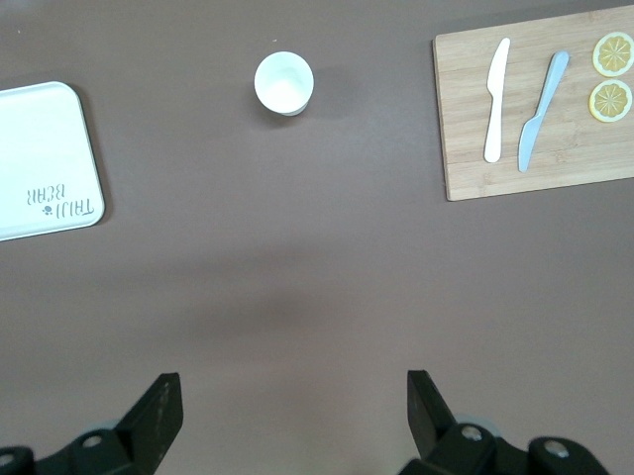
(1) What forward distance along the gripper's pointing direction separates the fingertips from the cup @ (284, 81) in cm? Just the number.
Solution: 37.4
(2) lateral offset of the cup @ (284, 81) from the gripper fingers in cm? Just the number. Use signs: + is right.
Solution: -3.2
(3) From what the wrist cam shows, up or down to be dead-on the cup @ (284, 81)?
Solution: up
